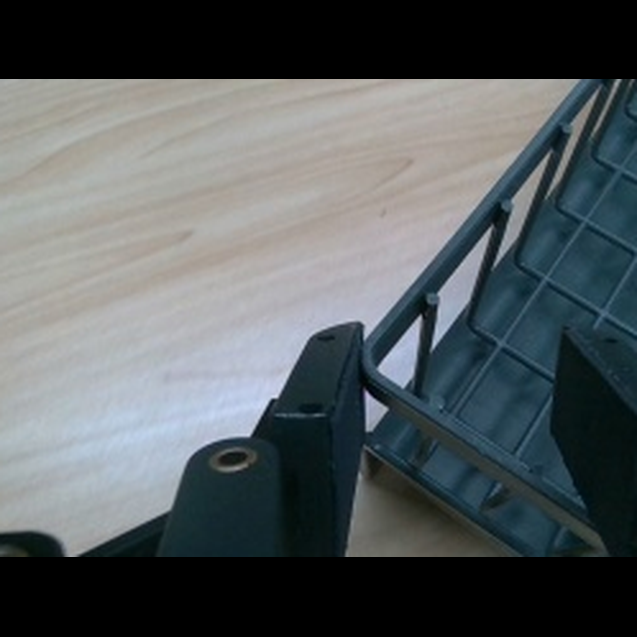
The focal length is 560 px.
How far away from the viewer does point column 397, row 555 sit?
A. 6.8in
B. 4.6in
A
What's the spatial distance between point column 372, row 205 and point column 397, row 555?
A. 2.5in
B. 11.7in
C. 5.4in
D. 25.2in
C
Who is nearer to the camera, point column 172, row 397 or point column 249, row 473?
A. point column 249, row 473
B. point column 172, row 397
A
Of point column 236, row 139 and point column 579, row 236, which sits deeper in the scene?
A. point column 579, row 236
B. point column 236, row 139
B
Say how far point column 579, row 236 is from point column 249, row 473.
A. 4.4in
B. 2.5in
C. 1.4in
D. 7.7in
D
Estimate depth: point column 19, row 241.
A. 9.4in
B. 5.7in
A
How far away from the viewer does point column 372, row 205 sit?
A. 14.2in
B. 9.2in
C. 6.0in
B
